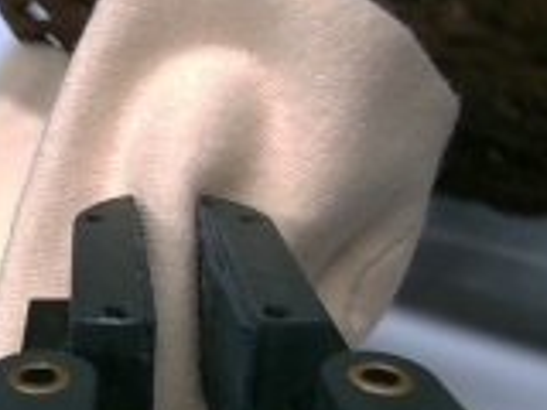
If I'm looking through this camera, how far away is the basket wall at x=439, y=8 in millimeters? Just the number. 147
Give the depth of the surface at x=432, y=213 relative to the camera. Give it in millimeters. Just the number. 191
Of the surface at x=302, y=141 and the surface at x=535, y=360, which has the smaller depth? surface at x=302, y=141
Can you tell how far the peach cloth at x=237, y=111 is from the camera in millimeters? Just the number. 99
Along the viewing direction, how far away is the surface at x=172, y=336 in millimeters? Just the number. 97
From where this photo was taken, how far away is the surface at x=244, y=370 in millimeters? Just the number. 77
